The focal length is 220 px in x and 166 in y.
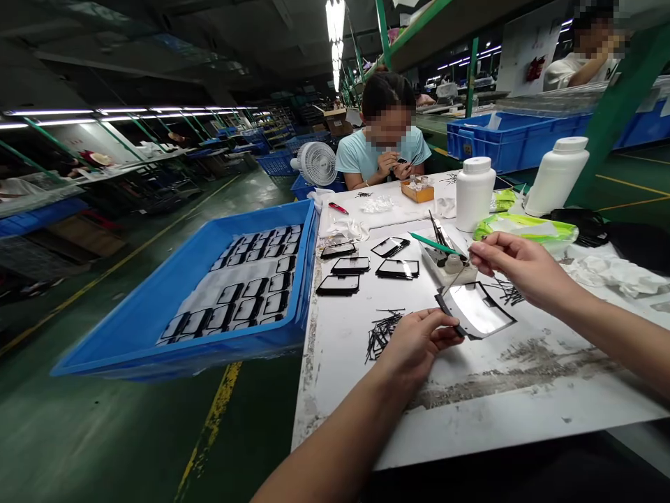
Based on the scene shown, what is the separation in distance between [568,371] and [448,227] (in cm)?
38.8

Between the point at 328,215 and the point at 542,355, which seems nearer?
the point at 542,355

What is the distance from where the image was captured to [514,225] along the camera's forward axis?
346 mm

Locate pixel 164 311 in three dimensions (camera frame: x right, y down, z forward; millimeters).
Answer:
(-456, 220, 735)

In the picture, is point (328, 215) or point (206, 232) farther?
point (206, 232)

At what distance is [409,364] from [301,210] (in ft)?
2.755

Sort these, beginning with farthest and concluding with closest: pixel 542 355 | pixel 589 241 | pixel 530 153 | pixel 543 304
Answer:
pixel 530 153, pixel 589 241, pixel 542 355, pixel 543 304

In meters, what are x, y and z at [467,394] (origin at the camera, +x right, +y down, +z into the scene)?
(0.148, 0.214, 0.224)

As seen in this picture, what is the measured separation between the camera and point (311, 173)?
130.9 cm

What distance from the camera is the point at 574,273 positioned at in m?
0.277

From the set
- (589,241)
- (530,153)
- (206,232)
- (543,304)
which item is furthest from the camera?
(206,232)

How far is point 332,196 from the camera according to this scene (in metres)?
0.848

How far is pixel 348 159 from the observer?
0.932m

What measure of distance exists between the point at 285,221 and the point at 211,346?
671 mm

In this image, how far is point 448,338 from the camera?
237 millimetres

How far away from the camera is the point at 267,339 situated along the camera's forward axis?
46.2 cm

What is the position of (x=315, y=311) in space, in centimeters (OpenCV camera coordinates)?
(-3.1, 14.0, 41.0)

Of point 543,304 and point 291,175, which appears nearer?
point 543,304

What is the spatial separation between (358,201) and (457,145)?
57.5 cm

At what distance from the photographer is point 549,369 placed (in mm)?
208

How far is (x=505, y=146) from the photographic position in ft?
1.896

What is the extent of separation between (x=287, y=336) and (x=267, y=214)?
2.272 feet

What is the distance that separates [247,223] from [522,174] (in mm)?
1064
